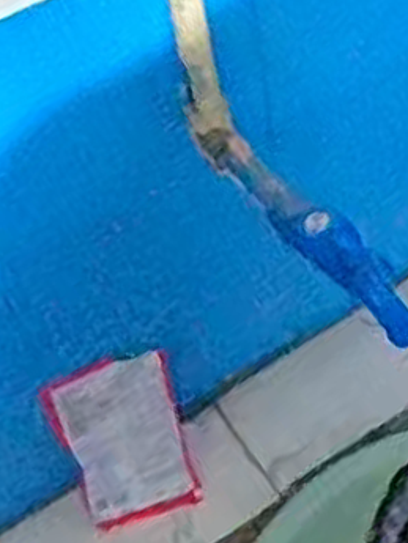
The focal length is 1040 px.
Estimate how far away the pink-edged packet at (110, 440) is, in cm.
77.6
